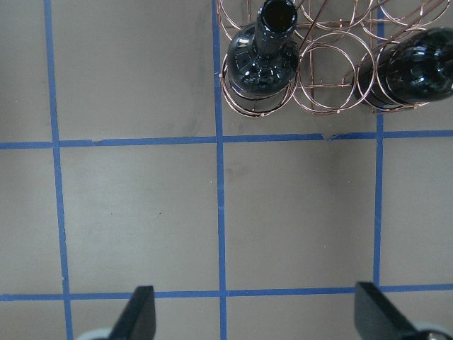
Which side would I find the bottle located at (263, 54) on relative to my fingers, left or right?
right

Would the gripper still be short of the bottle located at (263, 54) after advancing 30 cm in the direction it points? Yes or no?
no

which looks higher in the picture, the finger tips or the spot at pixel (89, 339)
the finger tips

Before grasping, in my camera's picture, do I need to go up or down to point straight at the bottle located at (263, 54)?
up

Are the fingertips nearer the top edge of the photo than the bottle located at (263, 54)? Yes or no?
no

